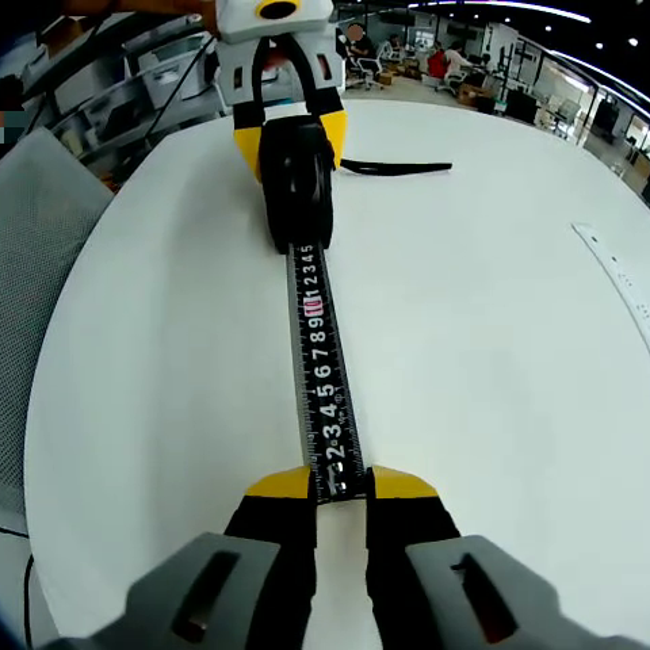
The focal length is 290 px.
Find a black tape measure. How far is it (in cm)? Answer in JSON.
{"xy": [320, 369], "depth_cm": 13.9}
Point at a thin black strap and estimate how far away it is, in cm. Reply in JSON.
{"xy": [362, 168], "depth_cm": 25.2}
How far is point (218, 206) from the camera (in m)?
0.229
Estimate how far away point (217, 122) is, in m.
0.389
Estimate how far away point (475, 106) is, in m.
2.753
